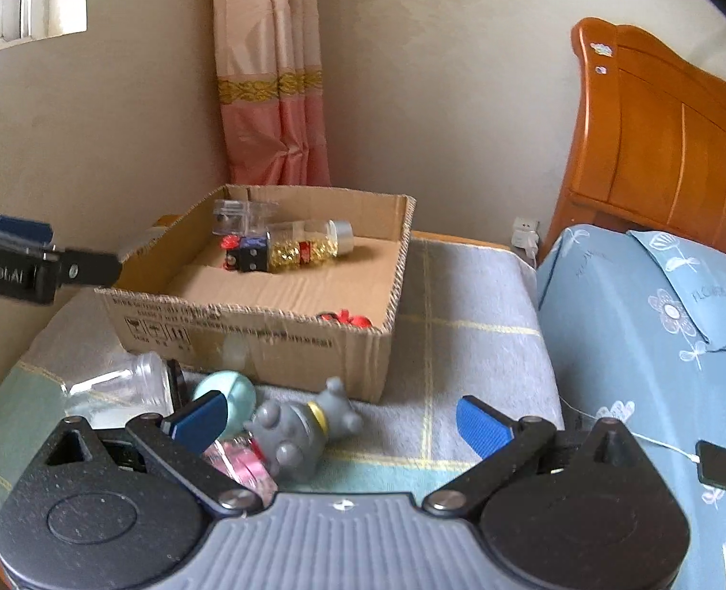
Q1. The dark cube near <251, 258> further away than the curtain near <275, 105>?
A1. No.

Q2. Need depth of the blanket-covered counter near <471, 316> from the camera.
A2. Roughly 13.9 inches.

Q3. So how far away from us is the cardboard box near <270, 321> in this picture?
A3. It's roughly 8.9 inches from the lens.

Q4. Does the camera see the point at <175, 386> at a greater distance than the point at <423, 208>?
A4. No.

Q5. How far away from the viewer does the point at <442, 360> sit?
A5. Looks like 12.0 inches.

